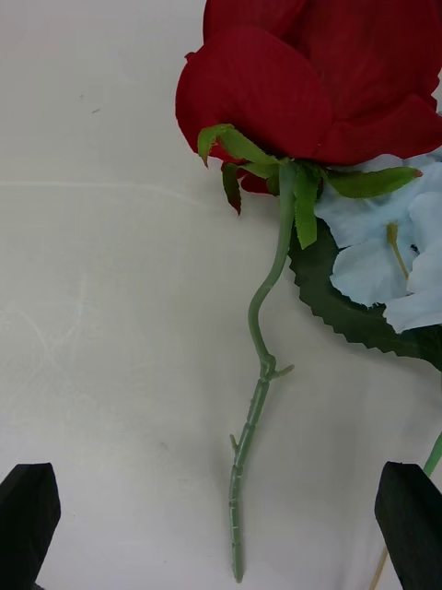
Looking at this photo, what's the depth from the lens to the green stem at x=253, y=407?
199 mm.
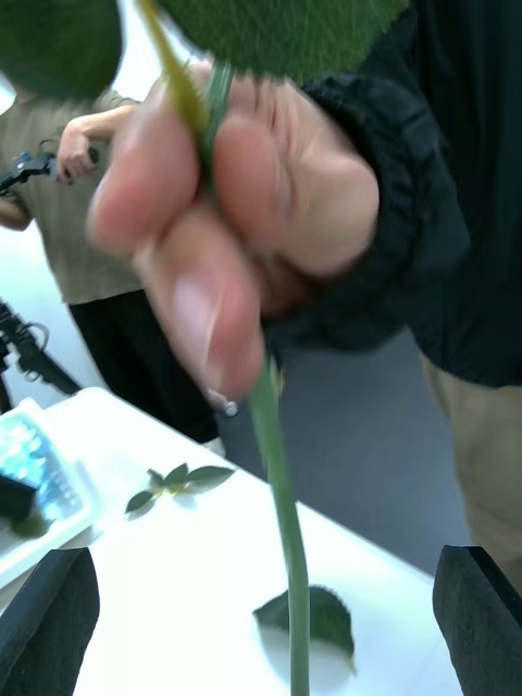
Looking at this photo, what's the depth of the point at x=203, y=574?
494 mm.
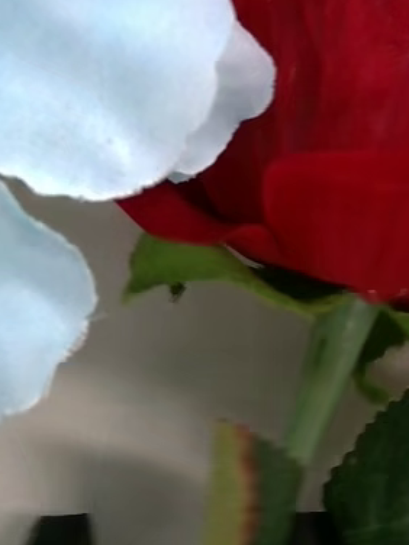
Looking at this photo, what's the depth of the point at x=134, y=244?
112 mm.
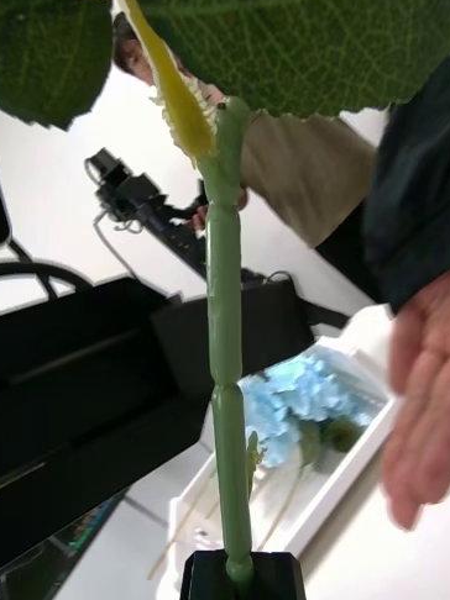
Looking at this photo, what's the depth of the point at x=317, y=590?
514 mm.
